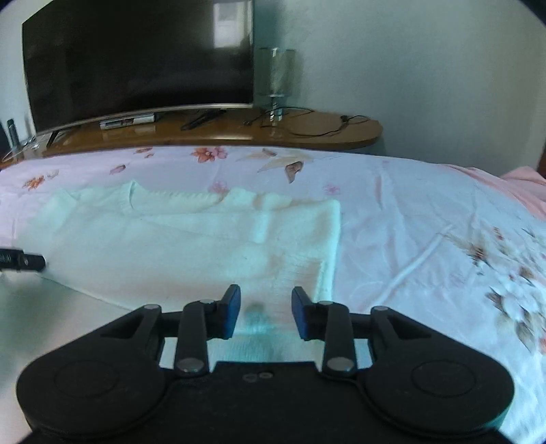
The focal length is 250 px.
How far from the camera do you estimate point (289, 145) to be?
27.74 inches

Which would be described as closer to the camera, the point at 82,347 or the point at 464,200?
the point at 82,347

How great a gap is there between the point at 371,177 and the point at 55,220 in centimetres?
48.1

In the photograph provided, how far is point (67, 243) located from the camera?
23.4 centimetres

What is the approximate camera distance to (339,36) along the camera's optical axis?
786 millimetres

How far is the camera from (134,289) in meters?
0.20

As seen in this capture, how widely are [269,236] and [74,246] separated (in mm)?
225

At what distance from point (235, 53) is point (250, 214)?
695mm

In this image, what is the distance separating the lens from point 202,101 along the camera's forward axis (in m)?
0.80

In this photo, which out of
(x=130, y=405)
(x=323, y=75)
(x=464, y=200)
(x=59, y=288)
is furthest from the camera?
(x=323, y=75)

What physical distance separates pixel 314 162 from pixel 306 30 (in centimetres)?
81.4

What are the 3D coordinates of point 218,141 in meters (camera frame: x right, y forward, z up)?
(-0.144, 0.728, 0.272)

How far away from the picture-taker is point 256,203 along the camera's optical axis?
0.30 meters

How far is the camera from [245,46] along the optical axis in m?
0.66

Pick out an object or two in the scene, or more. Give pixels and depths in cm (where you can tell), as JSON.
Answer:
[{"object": "bed", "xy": [427, 219], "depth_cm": 29.4}, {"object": "dark television", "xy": [137, 65], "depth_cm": 70.6}, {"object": "glass lamp", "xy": [277, 79]}, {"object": "curved wooden desk", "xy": [318, 122], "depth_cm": 87.0}]

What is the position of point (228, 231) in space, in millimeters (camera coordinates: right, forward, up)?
(-38, 257, 1)

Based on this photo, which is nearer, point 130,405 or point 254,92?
point 130,405

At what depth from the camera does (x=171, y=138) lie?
74.6 centimetres
